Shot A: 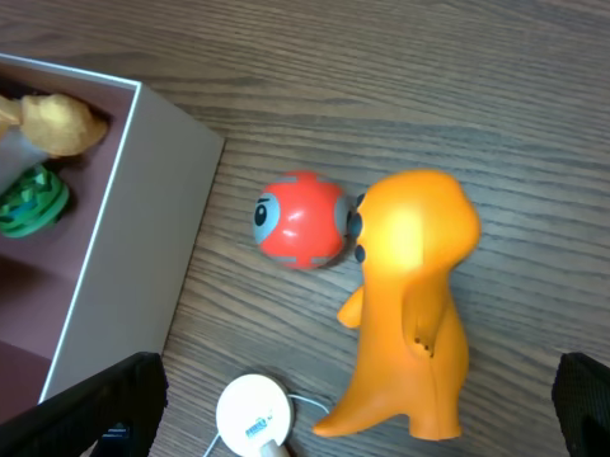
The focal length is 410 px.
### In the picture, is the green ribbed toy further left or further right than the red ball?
left

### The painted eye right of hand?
no

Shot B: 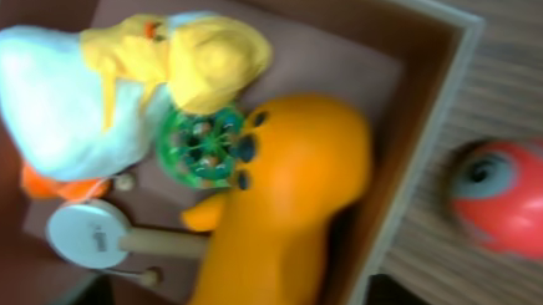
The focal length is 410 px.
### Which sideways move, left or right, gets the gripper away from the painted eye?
left

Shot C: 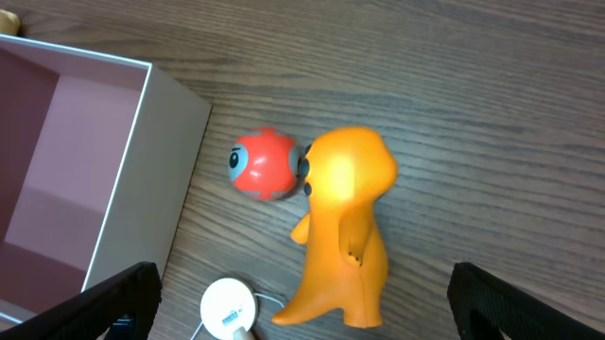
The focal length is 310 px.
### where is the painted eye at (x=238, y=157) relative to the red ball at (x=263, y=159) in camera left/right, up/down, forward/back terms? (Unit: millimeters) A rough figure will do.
left: 19 millimetres, up: 2 millimetres, forward: 3 millimetres

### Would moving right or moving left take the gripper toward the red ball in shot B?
right

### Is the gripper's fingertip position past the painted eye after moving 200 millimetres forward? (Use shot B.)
yes

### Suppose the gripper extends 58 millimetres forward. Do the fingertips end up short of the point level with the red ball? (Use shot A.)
yes

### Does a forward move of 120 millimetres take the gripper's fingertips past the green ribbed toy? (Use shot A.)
no

